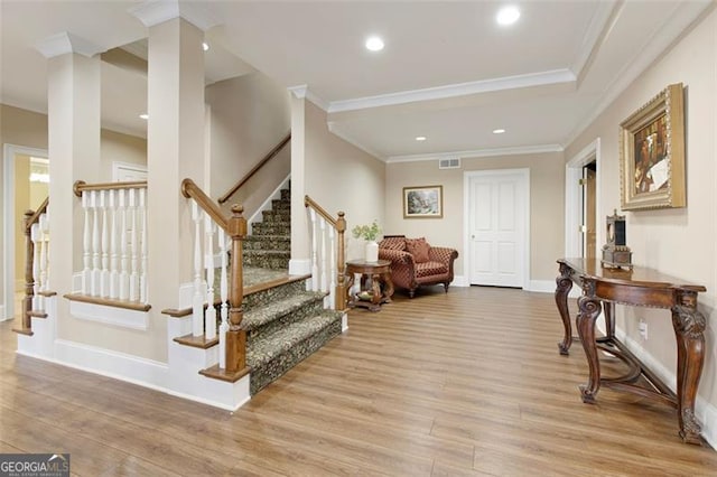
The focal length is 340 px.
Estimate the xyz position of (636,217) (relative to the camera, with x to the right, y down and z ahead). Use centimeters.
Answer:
(222, -17, 271)

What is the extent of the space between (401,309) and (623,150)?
2.81 m

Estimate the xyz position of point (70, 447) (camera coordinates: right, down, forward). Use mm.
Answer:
(-1431, 1037, 1685)

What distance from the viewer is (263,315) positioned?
8.75ft

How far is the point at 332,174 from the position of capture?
14.0 ft

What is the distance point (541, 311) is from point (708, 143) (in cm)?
287

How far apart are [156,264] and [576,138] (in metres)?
5.27

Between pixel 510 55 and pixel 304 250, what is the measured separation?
2.57 metres

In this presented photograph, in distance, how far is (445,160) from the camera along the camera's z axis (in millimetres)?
6152

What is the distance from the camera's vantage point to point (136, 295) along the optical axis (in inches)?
93.8

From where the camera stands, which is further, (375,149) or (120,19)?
(375,149)

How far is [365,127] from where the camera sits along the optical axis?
4391mm

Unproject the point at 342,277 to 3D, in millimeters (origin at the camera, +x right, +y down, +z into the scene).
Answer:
(-175, 416, 3654)

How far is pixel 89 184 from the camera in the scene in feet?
8.84

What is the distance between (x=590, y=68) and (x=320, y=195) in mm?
2750

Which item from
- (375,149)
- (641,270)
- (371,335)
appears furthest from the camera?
(375,149)

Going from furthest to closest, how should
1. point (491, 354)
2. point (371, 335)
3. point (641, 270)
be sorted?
point (371, 335), point (491, 354), point (641, 270)

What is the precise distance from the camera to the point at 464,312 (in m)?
4.22

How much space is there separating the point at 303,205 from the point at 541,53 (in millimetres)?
2511

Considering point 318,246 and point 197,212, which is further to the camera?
point 318,246

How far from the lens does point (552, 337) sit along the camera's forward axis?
10.8ft

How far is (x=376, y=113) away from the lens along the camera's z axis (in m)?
3.85

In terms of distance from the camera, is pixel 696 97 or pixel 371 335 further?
pixel 371 335
